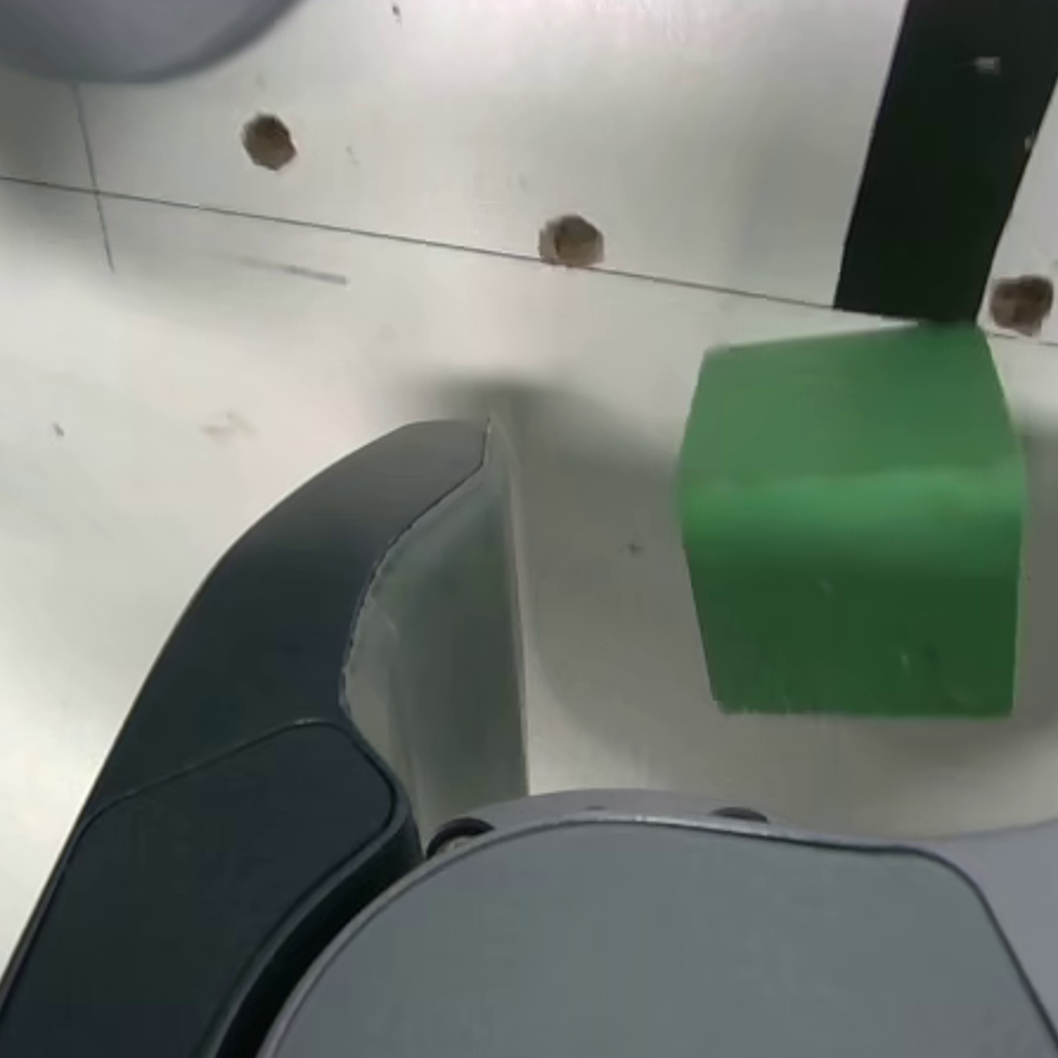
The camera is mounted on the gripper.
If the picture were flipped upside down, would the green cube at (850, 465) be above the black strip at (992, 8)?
yes
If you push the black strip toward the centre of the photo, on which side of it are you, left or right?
right
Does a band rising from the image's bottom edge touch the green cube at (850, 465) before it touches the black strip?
yes
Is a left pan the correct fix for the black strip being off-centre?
no
